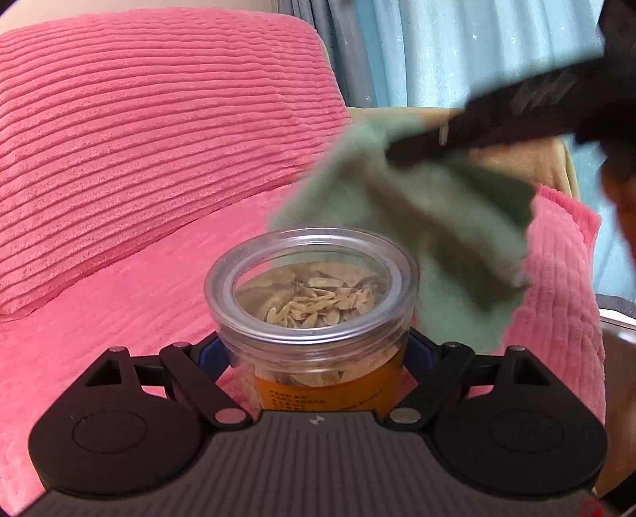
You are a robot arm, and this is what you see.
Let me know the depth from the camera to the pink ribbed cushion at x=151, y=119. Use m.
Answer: 0.346 m
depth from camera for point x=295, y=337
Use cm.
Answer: 9.1 cm
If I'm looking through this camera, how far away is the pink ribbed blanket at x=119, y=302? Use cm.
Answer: 26.5 cm
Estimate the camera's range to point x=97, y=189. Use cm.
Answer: 30.6 cm
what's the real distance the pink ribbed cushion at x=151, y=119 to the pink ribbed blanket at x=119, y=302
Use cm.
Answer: 26.4 cm
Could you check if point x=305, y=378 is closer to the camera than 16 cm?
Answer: yes
